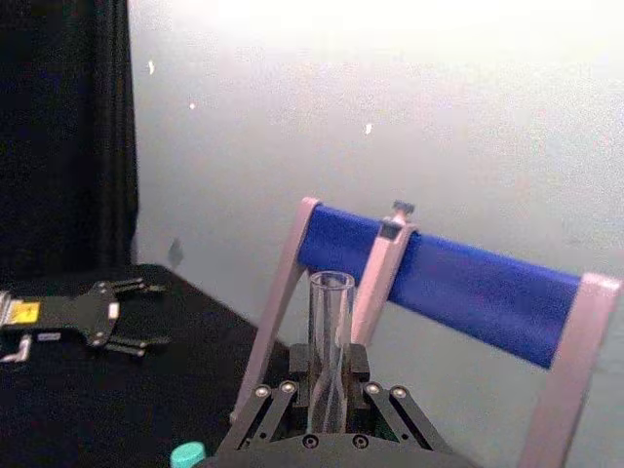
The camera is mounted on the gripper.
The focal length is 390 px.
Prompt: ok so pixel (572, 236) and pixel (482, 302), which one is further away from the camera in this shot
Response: pixel (572, 236)

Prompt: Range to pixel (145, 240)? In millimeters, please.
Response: 967 mm

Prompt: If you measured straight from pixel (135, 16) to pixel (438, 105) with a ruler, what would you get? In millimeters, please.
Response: 800 mm

